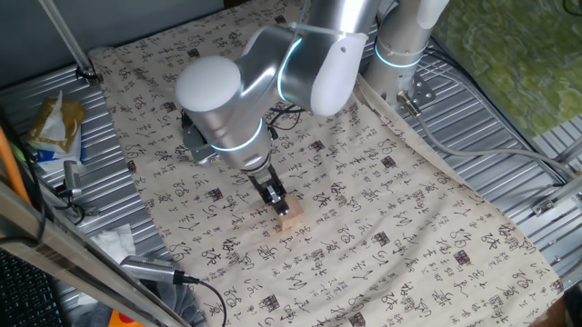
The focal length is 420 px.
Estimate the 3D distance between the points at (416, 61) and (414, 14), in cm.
17.3
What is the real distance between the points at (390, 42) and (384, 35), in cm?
2.5
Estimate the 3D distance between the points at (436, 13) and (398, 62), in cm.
16.2
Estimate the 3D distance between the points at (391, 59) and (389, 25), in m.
0.092
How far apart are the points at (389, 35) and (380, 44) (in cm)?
5.2
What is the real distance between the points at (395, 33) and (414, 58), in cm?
9.9
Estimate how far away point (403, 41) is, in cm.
100.4
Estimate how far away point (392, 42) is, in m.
1.022
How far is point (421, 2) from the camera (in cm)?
88.5
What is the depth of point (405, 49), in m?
1.024
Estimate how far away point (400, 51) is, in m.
1.032
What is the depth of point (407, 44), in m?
1.008
